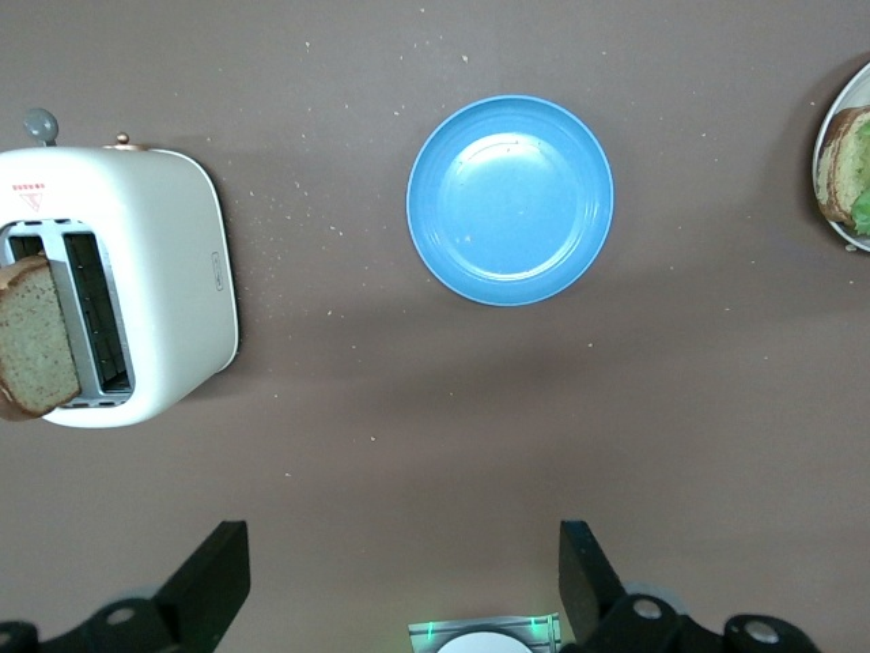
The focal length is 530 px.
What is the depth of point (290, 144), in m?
0.519
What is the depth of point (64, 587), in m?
0.680
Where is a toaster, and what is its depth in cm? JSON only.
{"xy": [123, 216], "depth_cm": 38.8}
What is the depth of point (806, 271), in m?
0.543
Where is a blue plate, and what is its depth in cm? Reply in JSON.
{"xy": [511, 182], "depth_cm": 51.7}
